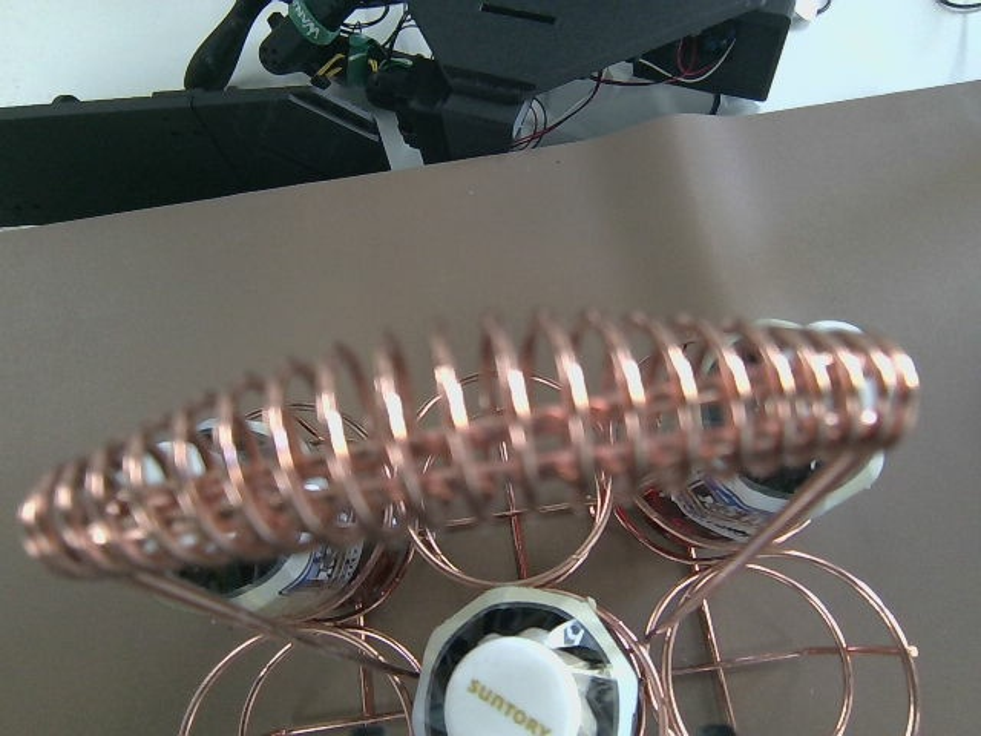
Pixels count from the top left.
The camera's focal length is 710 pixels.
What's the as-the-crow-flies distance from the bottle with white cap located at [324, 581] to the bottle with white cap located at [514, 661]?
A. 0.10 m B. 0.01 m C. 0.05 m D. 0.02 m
A

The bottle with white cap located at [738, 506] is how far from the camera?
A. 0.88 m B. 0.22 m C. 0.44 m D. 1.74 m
B

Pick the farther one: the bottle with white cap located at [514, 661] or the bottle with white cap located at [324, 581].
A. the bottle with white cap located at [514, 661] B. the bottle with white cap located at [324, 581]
B

